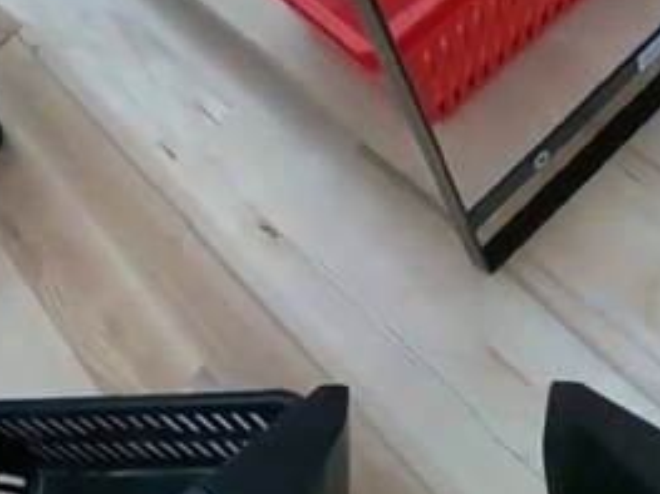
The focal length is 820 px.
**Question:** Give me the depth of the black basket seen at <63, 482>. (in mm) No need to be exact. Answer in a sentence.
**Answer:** The black basket seen at <63, 482> lies at roughly 348 millimeters from the camera.

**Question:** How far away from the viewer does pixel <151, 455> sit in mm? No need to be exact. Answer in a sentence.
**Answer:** In camera coordinates, pixel <151, 455> has a depth of 324 millimeters.

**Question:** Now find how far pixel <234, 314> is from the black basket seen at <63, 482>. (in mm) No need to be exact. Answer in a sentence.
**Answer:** The 3D distance between the black basket seen at <63, 482> and pixel <234, 314> comes to 100 millimeters.

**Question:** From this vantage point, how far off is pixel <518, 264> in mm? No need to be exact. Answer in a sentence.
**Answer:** From the viewpoint of this photo, pixel <518, 264> is 321 millimeters away.

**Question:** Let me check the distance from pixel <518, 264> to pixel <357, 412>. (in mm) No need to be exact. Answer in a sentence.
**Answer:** The direct distance between pixel <518, 264> and pixel <357, 412> works out to 86 millimeters.

